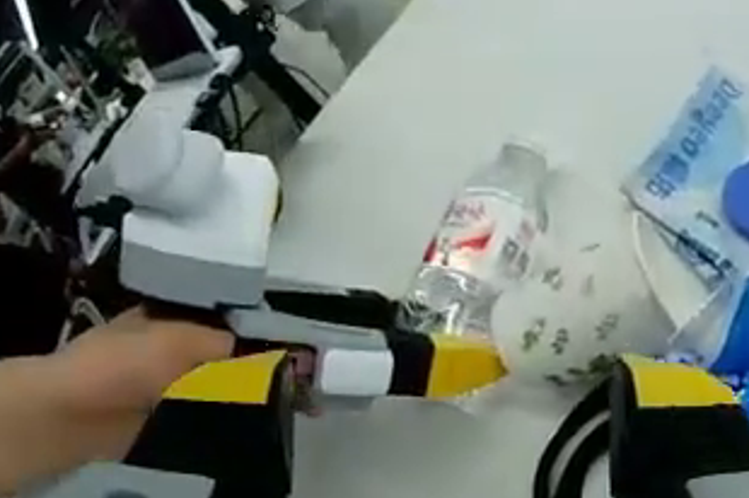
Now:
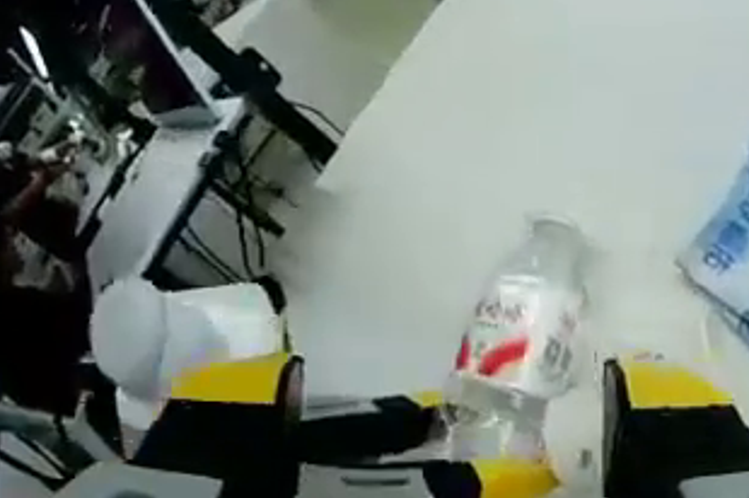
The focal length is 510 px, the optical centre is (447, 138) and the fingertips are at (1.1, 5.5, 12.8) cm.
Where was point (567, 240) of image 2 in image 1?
[532, 166]
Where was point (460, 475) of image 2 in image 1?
[417, 342]
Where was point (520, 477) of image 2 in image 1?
[471, 353]
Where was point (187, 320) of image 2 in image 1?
[201, 154]
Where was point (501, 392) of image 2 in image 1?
[461, 282]
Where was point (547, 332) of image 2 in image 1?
[506, 234]
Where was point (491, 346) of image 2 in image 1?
[455, 241]
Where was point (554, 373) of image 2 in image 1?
[511, 270]
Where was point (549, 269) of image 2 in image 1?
[514, 186]
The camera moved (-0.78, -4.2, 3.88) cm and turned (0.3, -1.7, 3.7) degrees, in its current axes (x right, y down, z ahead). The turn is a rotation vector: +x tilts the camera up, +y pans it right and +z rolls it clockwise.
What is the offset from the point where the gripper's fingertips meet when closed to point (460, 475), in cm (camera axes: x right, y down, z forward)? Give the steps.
In image 1: (417, 342)
Lens distortion: too large to triangulate
Estimated depth ≈ 17.4 cm
Right of the camera ≈ 0.5 cm
Down from the camera ≈ 13.6 cm
Offset = (right, down, depth) − fingertips = (0.5, 13.6, 17.4) − (1.1, 5.5, 12.8) = (-0.6, 8.1, 4.6) cm
Would the fingertips close on that exact spot? no
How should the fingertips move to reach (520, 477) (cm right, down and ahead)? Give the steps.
In image 1: (471, 353)
Lens distortion: too large to triangulate
Estimated depth ≈ 17.8 cm
Right of the camera ≈ 3.1 cm
Down from the camera ≈ 14.2 cm
Offset = (right, down, depth) − fingertips = (3.1, 14.2, 17.8) − (1.1, 5.5, 12.8) = (2.0, 8.7, 5.0) cm
Would the fingertips close on that exact spot? no
